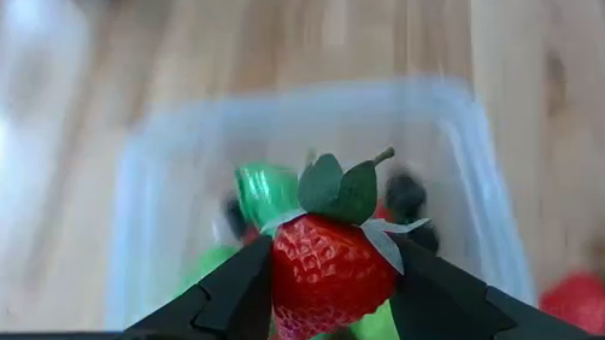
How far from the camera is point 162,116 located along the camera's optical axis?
0.294m

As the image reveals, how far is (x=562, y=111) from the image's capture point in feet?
0.858

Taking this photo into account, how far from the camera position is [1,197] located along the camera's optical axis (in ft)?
0.919

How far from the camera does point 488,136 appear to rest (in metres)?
0.261

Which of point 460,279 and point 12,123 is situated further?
point 12,123

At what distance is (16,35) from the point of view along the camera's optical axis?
34.0cm

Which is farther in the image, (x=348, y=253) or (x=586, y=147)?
(x=586, y=147)

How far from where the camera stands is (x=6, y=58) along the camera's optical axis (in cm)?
33.1

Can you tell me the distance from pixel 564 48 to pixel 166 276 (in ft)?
1.033

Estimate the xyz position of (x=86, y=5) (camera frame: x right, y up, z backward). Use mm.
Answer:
(-190, 144, -347)

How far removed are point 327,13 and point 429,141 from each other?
5.22 inches

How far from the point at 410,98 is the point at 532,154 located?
0.286 ft

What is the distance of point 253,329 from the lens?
77 millimetres

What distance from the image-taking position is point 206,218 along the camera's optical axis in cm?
26.0

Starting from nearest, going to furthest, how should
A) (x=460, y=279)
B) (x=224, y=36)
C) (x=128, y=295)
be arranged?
(x=460, y=279), (x=128, y=295), (x=224, y=36)

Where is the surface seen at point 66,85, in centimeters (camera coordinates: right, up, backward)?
(-18.9, 6.8, -31.4)

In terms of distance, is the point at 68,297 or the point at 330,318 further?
the point at 68,297

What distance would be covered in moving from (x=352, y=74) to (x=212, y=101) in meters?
0.106

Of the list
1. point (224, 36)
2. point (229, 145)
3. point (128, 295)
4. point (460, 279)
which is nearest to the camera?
point (460, 279)

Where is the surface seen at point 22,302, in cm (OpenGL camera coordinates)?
(-18.5, -8.7, -25.0)

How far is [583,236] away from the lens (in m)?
0.230

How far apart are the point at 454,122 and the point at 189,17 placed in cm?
22.7

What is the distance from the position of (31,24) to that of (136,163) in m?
0.180
